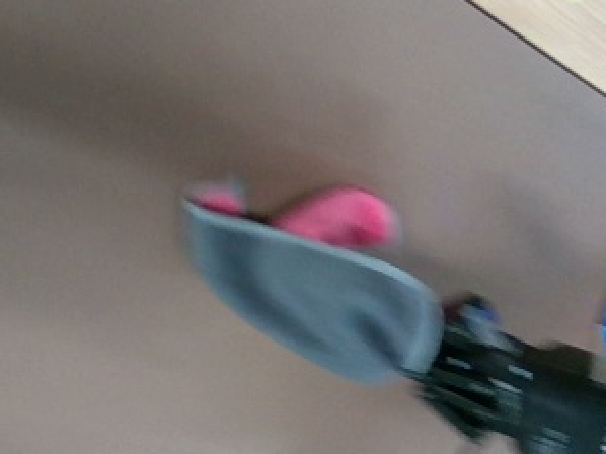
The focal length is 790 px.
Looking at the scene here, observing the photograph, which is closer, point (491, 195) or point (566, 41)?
point (566, 41)

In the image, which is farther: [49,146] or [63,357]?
[63,357]

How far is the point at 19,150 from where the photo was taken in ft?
1.574

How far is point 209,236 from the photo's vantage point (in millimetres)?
532

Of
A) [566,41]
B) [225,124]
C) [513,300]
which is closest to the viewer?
[225,124]

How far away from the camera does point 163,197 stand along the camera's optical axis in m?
0.535

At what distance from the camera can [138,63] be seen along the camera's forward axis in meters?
0.475

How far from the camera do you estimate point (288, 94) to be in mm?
523

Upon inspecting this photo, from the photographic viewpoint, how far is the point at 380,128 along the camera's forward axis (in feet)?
1.849

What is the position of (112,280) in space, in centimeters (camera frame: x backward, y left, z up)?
(-56.0, 13.8, -3.9)

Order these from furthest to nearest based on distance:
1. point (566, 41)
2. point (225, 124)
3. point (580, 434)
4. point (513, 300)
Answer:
1. point (513, 300)
2. point (566, 41)
3. point (225, 124)
4. point (580, 434)

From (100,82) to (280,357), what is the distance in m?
0.296

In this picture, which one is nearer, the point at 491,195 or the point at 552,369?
the point at 552,369

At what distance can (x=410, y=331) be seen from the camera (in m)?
0.511

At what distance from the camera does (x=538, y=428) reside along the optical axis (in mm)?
484

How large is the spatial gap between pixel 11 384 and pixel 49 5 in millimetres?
294

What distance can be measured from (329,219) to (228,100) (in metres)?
0.122

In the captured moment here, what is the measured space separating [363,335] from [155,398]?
21.5 centimetres

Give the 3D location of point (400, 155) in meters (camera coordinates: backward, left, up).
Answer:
(-0.584, -0.070, 0.052)

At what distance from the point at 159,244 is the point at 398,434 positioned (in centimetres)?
36.6

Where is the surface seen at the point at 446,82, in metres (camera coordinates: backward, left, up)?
(-0.561, -0.099, 0.100)

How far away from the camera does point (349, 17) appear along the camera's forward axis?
50.7cm

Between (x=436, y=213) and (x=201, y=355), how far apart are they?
220 millimetres
